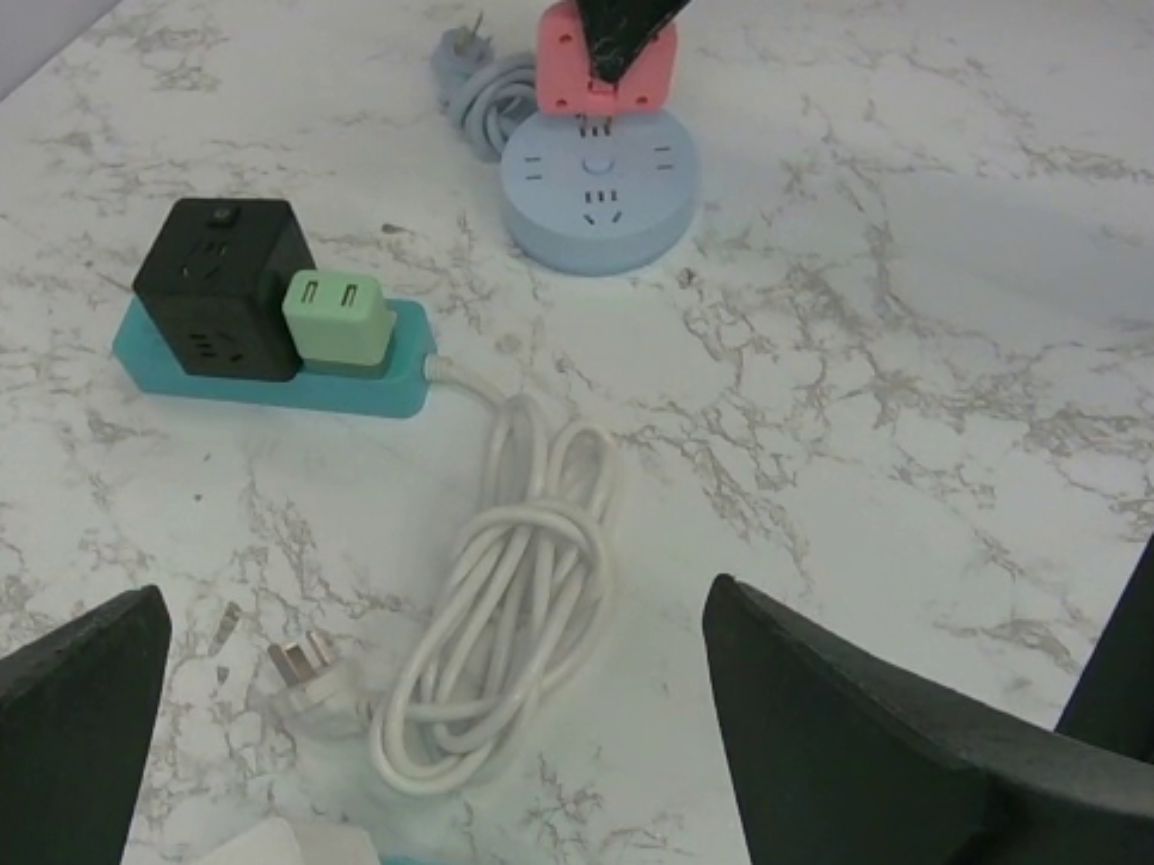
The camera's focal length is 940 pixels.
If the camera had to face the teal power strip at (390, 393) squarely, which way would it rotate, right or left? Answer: left
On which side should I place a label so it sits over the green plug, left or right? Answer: left
